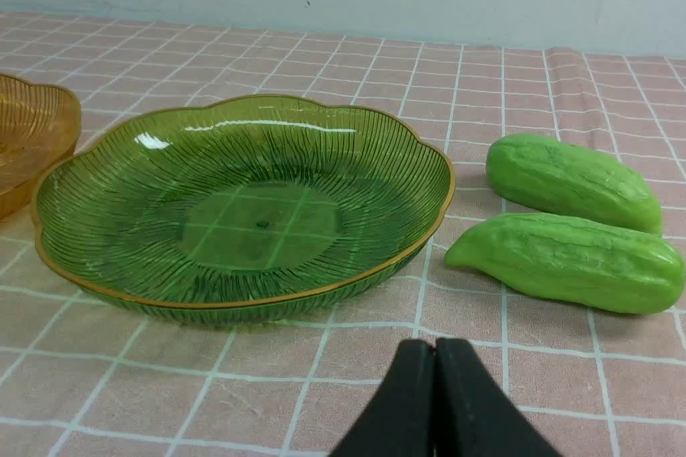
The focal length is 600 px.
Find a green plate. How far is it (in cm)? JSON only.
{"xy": [240, 304], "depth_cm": 28.9}
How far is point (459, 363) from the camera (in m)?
0.103
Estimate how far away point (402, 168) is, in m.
0.437
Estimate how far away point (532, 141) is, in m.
0.422
